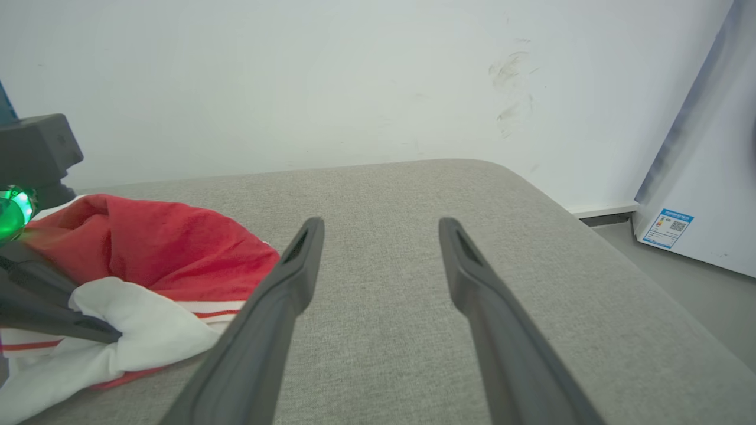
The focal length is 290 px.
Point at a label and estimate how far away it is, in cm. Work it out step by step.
Position in the image: (670, 225)
Edges: (656, 245), (679, 213)
Span in the image = √((679 − 656)² + (245 − 213)²) = 39 px
Real span ≈ 10.4 cm
Distance from the camera = focal length × real span / span in the image = 290 × 10.4 / 39 = 77.3 cm
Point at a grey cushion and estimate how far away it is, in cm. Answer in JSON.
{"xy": [381, 365], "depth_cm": 18.9}
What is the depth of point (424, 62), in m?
0.544
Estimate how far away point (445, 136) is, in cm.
63.0
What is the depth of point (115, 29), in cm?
43.3
